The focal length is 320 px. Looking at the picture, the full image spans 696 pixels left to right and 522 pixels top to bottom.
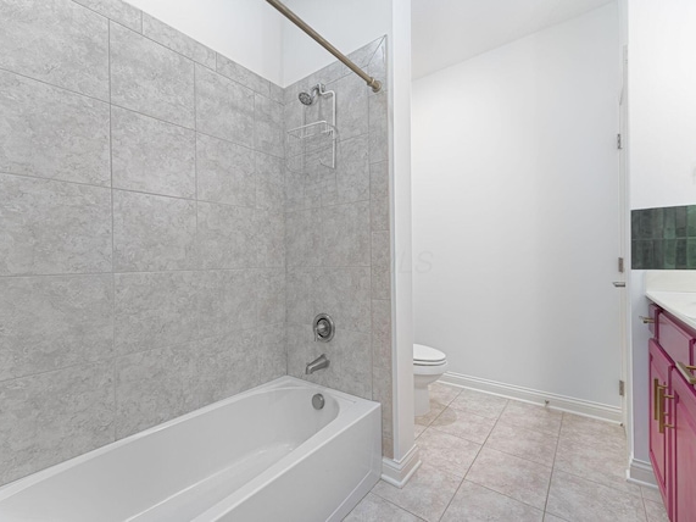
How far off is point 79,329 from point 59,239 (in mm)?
325

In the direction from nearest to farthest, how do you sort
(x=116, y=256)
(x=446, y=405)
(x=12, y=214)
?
(x=12, y=214) → (x=116, y=256) → (x=446, y=405)

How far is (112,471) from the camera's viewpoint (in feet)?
3.94

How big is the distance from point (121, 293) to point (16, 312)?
0.28m

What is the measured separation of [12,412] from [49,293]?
381 millimetres

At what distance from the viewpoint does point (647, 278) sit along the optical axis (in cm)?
136

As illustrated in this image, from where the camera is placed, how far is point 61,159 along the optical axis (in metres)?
1.12

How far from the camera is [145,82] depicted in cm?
132

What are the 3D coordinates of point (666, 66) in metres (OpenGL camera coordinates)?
(1.35, 0.82, -1.31)

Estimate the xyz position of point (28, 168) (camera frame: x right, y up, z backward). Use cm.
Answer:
(-103, 30, -106)

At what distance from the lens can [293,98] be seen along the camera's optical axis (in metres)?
1.87

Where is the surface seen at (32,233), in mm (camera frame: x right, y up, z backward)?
(-1031, 90, -1064)

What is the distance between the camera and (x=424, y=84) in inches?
106

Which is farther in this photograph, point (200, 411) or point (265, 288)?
point (265, 288)

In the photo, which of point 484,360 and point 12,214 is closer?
point 12,214

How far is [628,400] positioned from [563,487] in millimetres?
508

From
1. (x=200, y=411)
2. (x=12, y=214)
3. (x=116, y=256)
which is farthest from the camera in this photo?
(x=200, y=411)

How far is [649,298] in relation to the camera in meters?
1.32

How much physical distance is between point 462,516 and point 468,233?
1.78 metres

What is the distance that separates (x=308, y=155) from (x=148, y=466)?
1.62 m

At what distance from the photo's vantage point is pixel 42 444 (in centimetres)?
109

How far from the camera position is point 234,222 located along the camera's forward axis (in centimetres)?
165

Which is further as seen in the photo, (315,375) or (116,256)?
(315,375)
